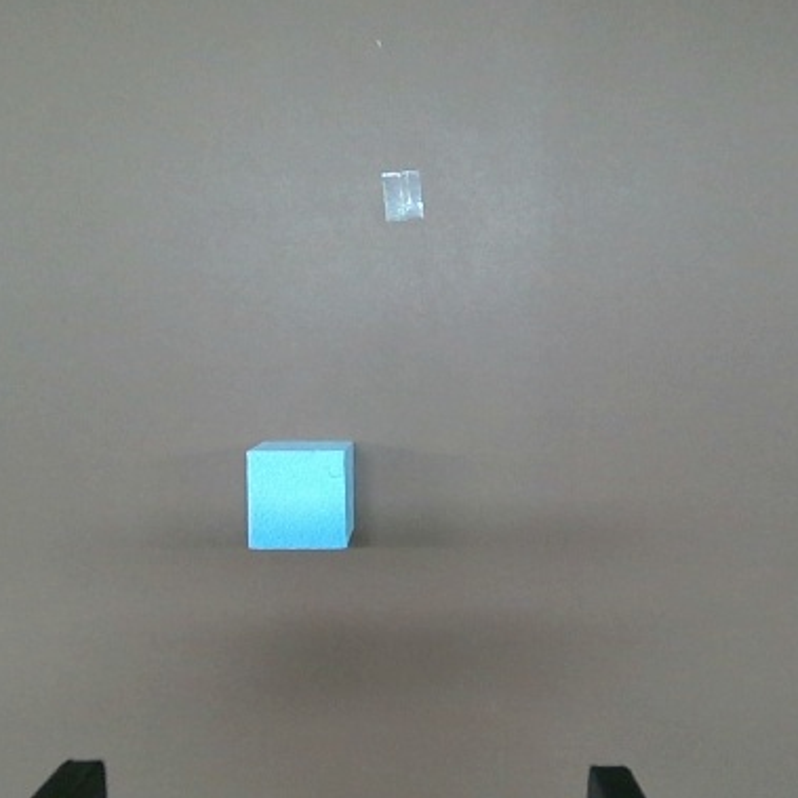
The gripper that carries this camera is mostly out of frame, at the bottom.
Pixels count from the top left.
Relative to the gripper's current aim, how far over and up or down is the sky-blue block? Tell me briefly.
51mm to the left and 27mm up.

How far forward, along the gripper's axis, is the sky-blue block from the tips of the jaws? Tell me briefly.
Looks like 324mm.

